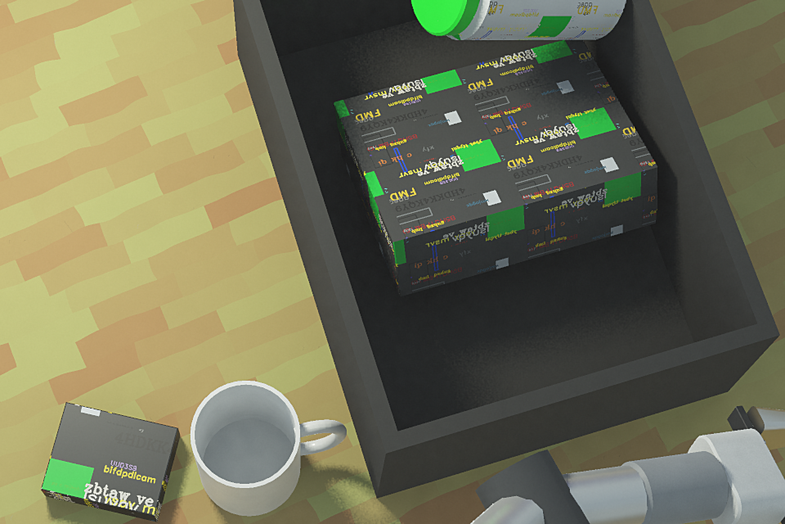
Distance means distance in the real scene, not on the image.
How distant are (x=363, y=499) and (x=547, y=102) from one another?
1.145ft

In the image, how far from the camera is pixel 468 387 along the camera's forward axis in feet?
4.769

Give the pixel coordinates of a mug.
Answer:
[253, 446]

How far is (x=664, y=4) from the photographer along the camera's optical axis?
1.572 m

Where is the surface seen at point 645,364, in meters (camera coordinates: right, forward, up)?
(0.182, 1.293, -0.074)

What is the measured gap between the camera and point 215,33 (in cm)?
154.4

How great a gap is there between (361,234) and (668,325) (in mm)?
263

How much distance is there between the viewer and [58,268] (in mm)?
1472

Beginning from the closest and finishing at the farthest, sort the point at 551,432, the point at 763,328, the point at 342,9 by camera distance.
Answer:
the point at 763,328 → the point at 551,432 → the point at 342,9

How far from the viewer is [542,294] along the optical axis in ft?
4.860

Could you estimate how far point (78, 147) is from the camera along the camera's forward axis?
4.939 ft

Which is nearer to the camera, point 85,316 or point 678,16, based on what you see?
point 85,316

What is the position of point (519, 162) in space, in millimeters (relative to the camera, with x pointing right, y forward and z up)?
(99, 1399, 77)

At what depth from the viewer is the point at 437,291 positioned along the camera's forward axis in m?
1.478

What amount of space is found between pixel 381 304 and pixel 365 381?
200 mm

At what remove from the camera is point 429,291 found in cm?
147.7

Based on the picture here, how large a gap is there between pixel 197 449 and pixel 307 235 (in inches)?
7.22
